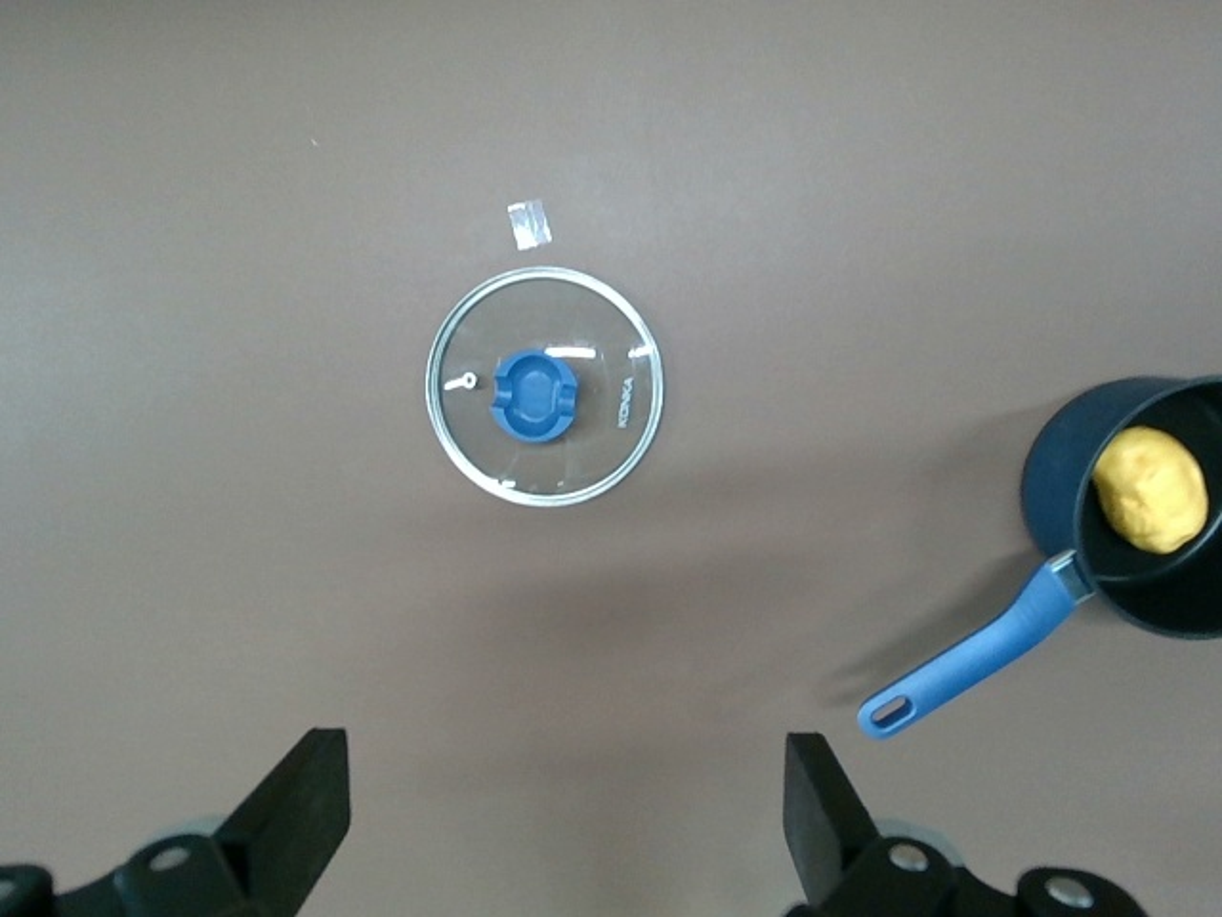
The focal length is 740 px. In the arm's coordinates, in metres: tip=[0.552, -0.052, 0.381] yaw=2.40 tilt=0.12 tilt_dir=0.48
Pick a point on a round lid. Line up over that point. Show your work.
Round lid: pixel (545, 363)
Where the gripper would land: (625, 443)
Offset right in the picture ≈ -0.050 m
Offset up in the picture ≈ 0.063 m
Picture right, in the arm's axes = (cos(yaw), sin(yaw)) = (cos(2.40), sin(2.40)) = (-0.737, 0.675)
Picture up, in the arm's axes = (-sin(yaw), cos(yaw)) = (-0.675, -0.737)
Move = offset right * picture right + offset up * picture up = -0.050 * (-0.737, 0.675) + 0.063 * (-0.675, -0.737) = (-0.006, -0.080) m
New position = tip + move = (0.552, -0.052) + (-0.006, -0.080) = (0.546, -0.132) m
Distance to move = sqrt((-0.006)^2 + (-0.080)^2) = 0.080 m
Lined up before the move (within 0.02 m)? 0.080 >= 0.02, so no
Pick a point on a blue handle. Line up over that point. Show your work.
Blue handle: pixel (1058, 587)
Where the gripper would land: (625, 443)
Offset right in the picture ≈ 0.279 m
Offset up in the picture ≈ -0.083 m
Picture right, in the arm's axes = (cos(yaw), sin(yaw)) = (cos(2.40), sin(2.40)) = (-0.737, 0.675)
Picture up, in the arm's axes = (-sin(yaw), cos(yaw)) = (-0.675, -0.737)
Move = offset right * picture right + offset up * picture up = 0.279 * (-0.737, 0.675) + (-0.083) * (-0.675, -0.737) = (-0.150, 0.249) m
New position = tip + move = (0.552, -0.052) + (-0.150, 0.249) = (0.402, 0.197) m
Distance to move = sqrt((-0.150)^2 + 0.249^2) = 0.291 m
Lined up before the move (within 0.02 m)? 0.291 >= 0.02, so no
